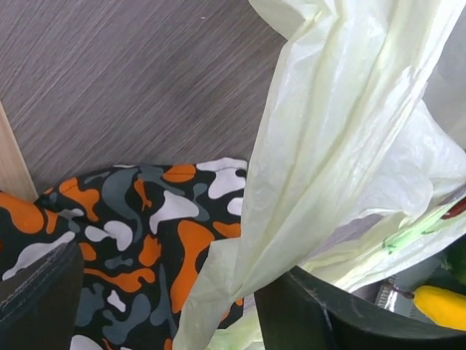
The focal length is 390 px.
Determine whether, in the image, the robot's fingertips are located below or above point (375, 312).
The robot's fingertips appear above point (375, 312) in the image.
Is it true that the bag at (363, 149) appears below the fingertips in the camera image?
No.
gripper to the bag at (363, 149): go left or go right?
Right, no doubt.
